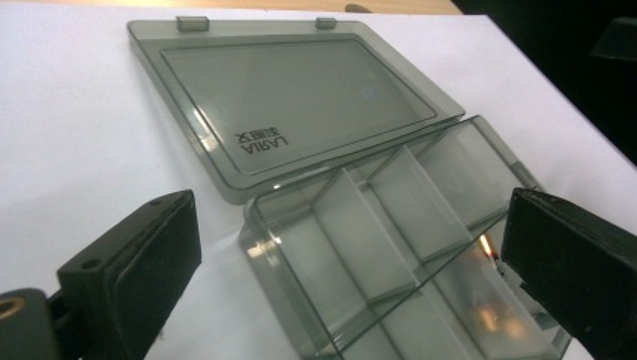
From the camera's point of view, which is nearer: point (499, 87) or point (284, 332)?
point (284, 332)
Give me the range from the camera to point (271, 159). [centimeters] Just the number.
19.1
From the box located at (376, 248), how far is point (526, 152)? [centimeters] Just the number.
26.3
